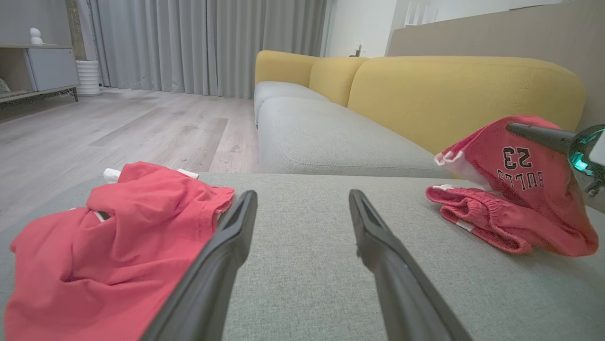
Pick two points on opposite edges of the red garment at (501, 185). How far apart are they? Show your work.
Physical size ≈ 16.0 cm
Opposite edges: (481, 129), (525, 252)
Apparent size = √((525 - 481)² + (252 - 129)²) = 131 px
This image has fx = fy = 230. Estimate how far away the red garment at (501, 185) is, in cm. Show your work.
Distance from the camera = focal length × physical size / apparent size = 230 × 16.0 / 131 = 28.1 cm
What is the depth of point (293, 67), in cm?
259.9
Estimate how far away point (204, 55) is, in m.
3.113
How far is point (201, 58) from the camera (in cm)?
311.9
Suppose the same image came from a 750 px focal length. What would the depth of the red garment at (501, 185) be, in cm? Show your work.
Distance from the camera = focal length × physical size / apparent size = 750 × 16.0 / 131 = 91.6 cm
